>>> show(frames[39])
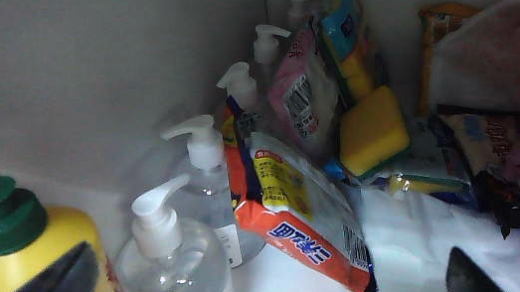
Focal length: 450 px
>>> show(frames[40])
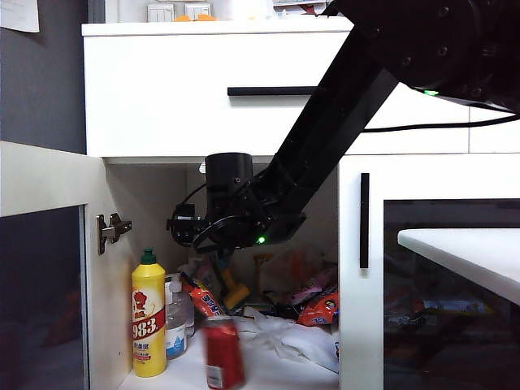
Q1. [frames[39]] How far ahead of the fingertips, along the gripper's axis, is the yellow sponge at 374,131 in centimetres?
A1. ~31.0 cm

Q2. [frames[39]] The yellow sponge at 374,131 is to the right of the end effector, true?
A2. yes

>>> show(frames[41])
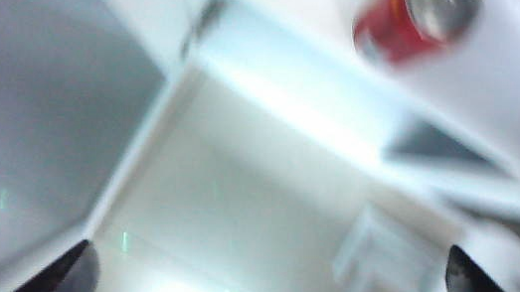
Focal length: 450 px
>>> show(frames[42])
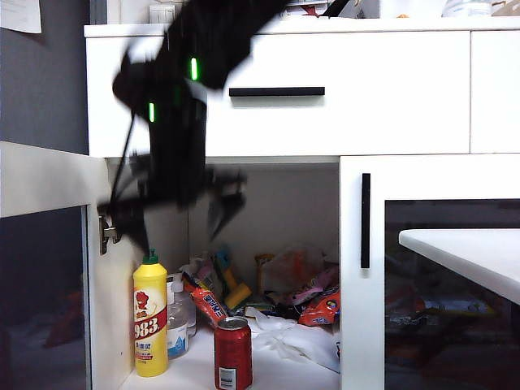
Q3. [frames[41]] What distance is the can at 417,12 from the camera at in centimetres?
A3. ~30.0 cm

